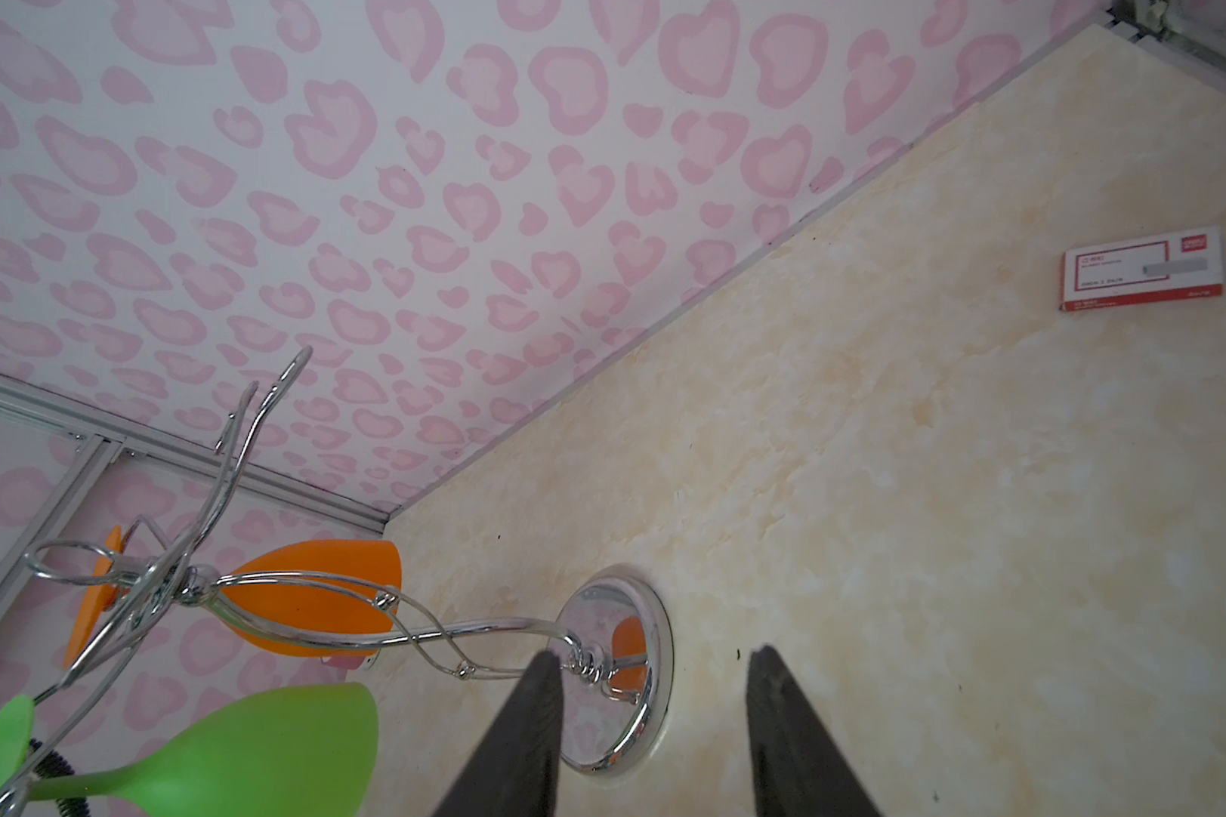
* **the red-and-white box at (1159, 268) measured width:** 40 mm
